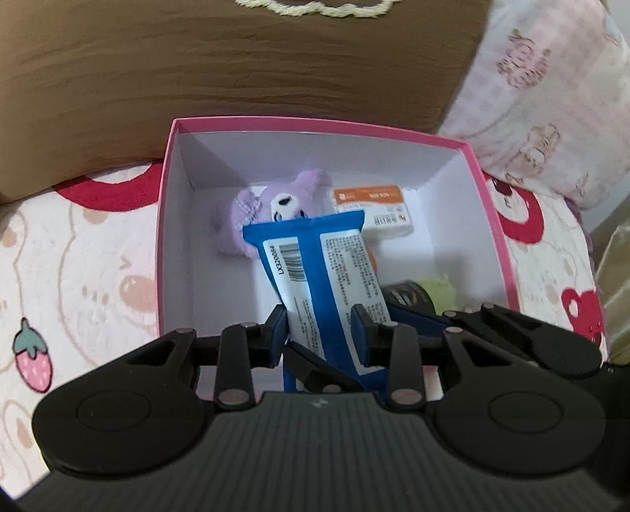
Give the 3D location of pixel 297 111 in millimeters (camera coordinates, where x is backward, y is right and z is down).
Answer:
(-262, -20, -127)

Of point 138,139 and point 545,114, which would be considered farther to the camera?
point 545,114

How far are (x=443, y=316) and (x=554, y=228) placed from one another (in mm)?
485

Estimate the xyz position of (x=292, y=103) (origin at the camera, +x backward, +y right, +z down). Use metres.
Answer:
(-0.254, -0.025, -0.132)

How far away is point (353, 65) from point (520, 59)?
0.748 feet

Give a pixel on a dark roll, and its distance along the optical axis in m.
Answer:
(406,294), 0.239 m

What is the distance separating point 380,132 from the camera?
24.6 cm

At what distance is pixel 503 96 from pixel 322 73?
0.245 meters

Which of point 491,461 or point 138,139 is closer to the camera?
point 491,461

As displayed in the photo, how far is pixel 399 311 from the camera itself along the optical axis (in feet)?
0.563

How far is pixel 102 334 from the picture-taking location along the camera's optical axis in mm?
216

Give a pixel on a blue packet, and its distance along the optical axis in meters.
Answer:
(315, 268), 0.170 meters

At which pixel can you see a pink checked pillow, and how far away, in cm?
(551,99), 28.5 cm

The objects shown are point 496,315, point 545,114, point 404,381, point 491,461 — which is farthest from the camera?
point 545,114

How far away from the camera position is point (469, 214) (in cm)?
28.1

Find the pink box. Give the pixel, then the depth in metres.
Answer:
(315, 124), 0.228 metres

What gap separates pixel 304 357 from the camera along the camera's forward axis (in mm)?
123

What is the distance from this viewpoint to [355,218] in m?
0.190

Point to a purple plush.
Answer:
(276,201)

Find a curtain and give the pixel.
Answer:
(614, 256)

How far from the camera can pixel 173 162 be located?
0.647 feet

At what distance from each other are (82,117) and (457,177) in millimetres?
391

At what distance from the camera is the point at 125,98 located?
19.9 cm
